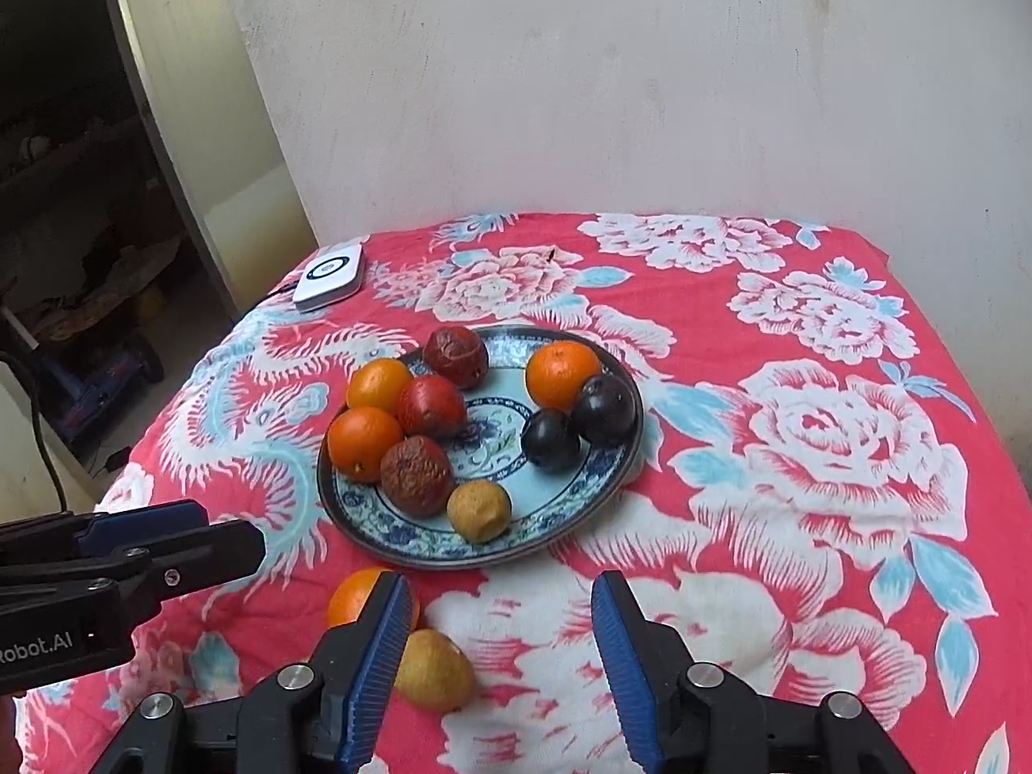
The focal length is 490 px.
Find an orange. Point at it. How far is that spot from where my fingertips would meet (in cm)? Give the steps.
Where the fingertips would meet: pixel (508, 593), depth ~ 12.9 cm
Orange: pixel (557, 370), depth ~ 20.4 cm
Forward = object depth - fingertip depth = 20.4 - 12.9 = 7.5 cm
Right of the fingertips ~ 2.2 cm
Down from the fingertips ~ -7.4 cm
Distance = sqrt(forward**2 + right**2 + down**2) = sqrt(7.5**2 + 2.2**2 + (-7.4)**2) = 10.8 cm
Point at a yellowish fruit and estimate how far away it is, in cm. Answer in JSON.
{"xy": [434, 674], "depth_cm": 13.2}
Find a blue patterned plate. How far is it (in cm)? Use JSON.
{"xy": [549, 502], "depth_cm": 19.1}
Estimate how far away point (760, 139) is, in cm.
30.2
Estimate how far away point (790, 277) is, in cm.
28.5
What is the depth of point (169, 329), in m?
1.870
